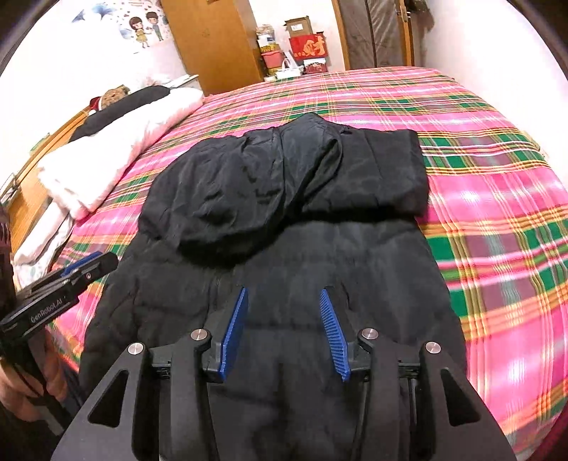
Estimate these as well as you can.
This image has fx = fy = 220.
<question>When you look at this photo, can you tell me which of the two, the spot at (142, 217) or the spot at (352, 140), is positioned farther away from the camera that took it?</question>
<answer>the spot at (142, 217)</answer>
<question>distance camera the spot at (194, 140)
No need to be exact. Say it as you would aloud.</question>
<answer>sixty-seven centimetres</answer>
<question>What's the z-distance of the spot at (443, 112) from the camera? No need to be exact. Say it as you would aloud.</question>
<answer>forty-two centimetres</answer>
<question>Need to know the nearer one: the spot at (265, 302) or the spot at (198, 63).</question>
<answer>the spot at (265, 302)</answer>
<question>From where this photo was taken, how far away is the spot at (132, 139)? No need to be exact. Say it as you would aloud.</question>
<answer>sixty-eight centimetres</answer>
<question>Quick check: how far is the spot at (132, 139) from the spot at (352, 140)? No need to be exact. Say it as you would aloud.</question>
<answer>eighty-seven centimetres</answer>
